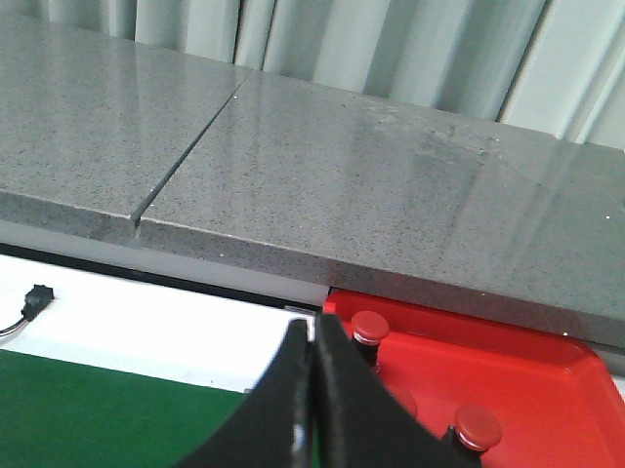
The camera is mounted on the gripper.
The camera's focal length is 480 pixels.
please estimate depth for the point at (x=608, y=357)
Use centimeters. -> 57.9 cm
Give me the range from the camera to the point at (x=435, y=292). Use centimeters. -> 53.5 cm
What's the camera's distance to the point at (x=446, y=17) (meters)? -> 1.009 m
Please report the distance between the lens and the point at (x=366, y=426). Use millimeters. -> 70 mm
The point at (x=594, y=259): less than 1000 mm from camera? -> yes
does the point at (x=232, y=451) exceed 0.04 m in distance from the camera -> yes
